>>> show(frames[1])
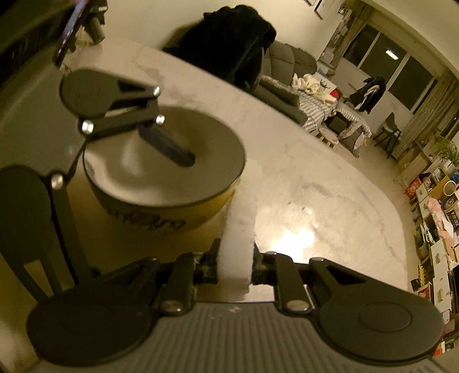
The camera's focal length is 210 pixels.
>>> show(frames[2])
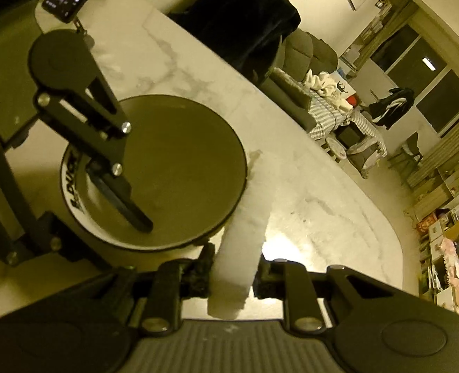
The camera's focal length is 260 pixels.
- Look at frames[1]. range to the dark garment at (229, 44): 82 cm
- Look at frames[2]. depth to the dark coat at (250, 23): 83 cm
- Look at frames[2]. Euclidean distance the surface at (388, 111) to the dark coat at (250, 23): 294 cm
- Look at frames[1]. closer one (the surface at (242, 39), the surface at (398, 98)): The surface at (242, 39)
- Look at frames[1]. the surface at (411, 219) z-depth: 227 cm
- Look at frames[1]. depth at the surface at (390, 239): 31 cm
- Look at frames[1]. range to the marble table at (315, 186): 31 cm
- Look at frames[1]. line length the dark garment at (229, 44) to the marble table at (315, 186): 86 cm
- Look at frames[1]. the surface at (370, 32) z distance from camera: 288 cm
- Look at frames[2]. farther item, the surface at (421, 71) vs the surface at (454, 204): The surface at (421, 71)
